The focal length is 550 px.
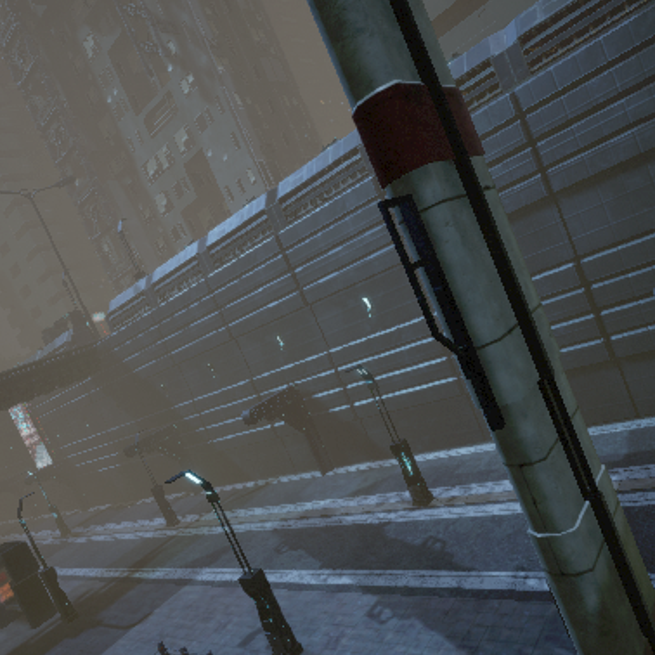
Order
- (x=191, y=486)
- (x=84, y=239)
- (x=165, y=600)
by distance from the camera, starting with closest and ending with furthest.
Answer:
(x=165, y=600), (x=191, y=486), (x=84, y=239)

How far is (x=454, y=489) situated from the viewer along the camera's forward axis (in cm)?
1973

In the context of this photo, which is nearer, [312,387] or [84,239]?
[312,387]

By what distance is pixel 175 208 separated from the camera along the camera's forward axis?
5171 cm

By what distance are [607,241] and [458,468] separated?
9867 millimetres

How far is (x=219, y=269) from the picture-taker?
29437mm

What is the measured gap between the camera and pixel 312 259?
84.2 ft

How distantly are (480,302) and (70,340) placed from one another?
135ft

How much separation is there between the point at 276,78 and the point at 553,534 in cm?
4956

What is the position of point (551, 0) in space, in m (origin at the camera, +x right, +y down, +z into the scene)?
(7.02, -10.14, 17.82)

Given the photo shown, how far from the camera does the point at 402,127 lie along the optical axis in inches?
292

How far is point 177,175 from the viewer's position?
5029 cm

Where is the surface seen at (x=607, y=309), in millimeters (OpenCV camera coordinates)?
(9491, -572, 18643)

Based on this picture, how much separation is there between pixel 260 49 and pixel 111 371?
3002 cm

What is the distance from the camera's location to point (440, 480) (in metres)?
21.0

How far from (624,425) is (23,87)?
60.5 metres

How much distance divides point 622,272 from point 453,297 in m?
13.3

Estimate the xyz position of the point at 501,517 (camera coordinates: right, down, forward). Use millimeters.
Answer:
(5278, 5772, 16340)

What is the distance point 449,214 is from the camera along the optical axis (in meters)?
7.47

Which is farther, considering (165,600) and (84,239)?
(84,239)

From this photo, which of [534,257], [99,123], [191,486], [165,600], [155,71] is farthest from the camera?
[99,123]

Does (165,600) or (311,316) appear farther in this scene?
(311,316)

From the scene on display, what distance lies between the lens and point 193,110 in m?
46.8
